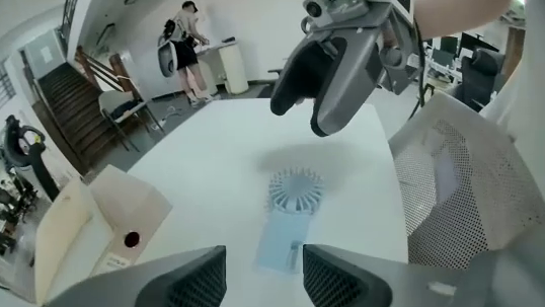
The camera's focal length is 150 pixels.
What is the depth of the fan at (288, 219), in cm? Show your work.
Real size ~ 5.4 cm
Edges: (267, 215), (309, 223)
Size in the image = sqrt((309 - 267)**2 + (223 - 215)**2) = 43 px
Depth = focal length * real size / size in the image = 150 * 5.4 / 43 = 18.8 cm
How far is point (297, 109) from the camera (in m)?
0.406
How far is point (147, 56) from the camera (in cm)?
263.2
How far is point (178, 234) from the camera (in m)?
0.196
